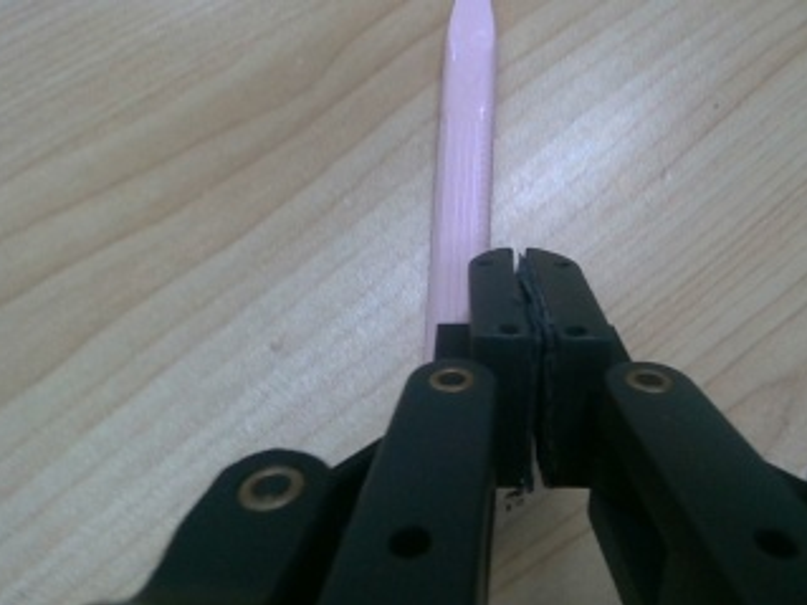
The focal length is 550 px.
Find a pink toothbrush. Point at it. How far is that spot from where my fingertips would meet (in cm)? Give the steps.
Where the fingertips would meet: at (507, 280), depth ≈ 10.8 cm
Pink toothbrush: at (459, 216), depth ≈ 11.4 cm
Ahead = object depth - fingertip depth = 11.4 - 10.8 = 0.6 cm
Right of the fingertips ≈ -1.0 cm
Down from the fingertips ≈ -1.4 cm
Total distance = √(ahead² + right² + down²) = √(0.6² + (-1.0)² + (-1.4)²) = 1.8 cm
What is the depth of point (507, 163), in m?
0.131
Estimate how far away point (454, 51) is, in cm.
13.2
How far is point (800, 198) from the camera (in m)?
0.135
